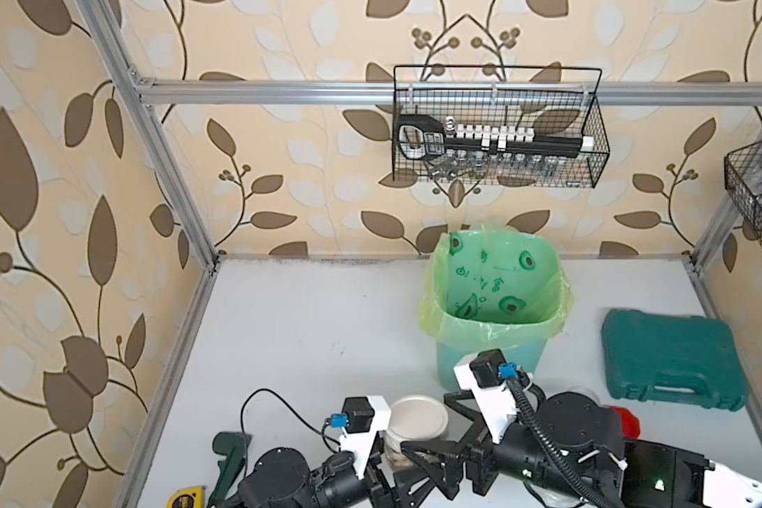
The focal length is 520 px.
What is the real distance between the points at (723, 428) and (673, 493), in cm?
59.2
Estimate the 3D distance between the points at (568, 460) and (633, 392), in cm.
56.2
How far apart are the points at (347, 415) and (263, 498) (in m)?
0.115
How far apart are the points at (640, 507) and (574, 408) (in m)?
0.108
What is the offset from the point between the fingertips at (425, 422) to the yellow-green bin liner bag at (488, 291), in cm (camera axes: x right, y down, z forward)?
12.5, -17.1, 38.7
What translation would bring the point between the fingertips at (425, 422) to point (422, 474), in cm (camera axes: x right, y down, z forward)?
-0.2, 5.3, -2.7
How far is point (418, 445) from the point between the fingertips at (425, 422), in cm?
6.2
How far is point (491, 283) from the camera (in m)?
0.991
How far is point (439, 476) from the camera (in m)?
0.555
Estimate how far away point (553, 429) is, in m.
0.457
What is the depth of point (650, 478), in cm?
47.6
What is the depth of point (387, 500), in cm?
57.8
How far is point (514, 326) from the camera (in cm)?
77.7
